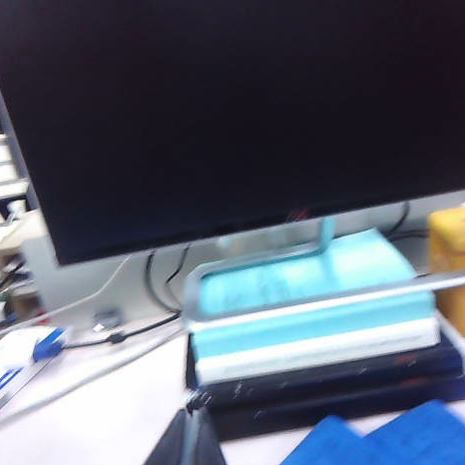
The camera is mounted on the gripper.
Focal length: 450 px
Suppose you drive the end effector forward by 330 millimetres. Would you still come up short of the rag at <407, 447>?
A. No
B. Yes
A
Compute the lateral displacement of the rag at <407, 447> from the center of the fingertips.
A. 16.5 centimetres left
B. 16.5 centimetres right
B
